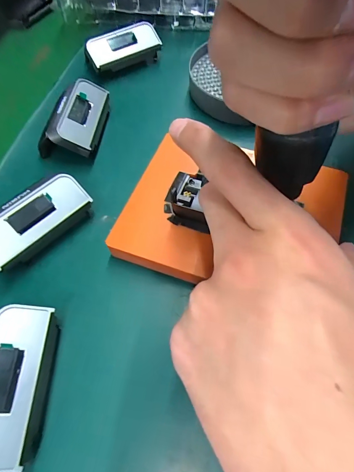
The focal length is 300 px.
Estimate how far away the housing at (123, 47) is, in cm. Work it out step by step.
Edge pixels: (87, 59), (159, 37)
Physical size ≈ 8.0 cm
Size in the image = √((159 - 87)² + (59 - 37)²) = 75 px
Distance from the camera = focal length × physical size / size in the image = 300 × 8.0 / 75 = 32.0 cm
